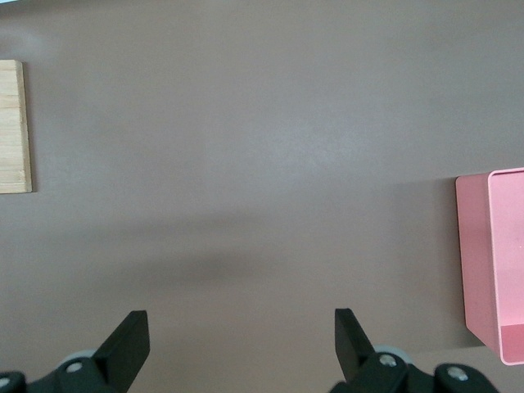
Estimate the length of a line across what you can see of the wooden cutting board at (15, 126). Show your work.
Physical span ≈ 23.8 cm
Opposite edges: (15, 60), (15, 192)
Span in the image = 192 - 60 = 132 px
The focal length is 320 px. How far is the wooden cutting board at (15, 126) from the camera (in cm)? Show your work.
Distance from the camera = focal length * physical span / span in the image = 320 * 23.8 / 132 = 57.7 cm
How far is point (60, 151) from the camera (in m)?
0.590
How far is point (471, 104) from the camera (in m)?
0.593
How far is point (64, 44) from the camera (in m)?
0.581
